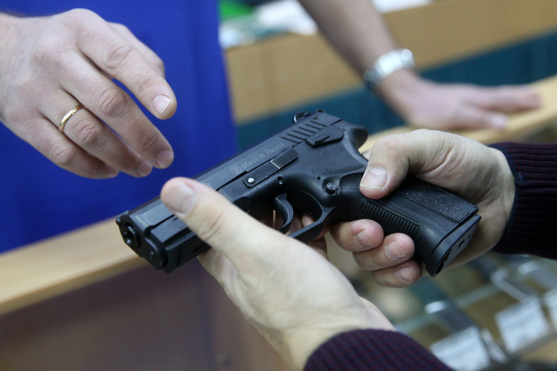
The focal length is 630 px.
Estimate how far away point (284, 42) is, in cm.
76.3
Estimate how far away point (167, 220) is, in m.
0.33
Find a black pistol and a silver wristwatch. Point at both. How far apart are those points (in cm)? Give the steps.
Black pistol: pixel (311, 188), depth: about 37.4 cm
Silver wristwatch: pixel (388, 66), depth: about 58.3 cm
Difference across the image: about 13.8 cm
Depth difference = 58.3 - 37.4 = 20.9 cm
Straight-line distance = sqrt(difference across the image^2 + depth difference^2) = sqrt(13.8^2 + 20.9^2) = 25.0 cm
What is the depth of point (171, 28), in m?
0.50
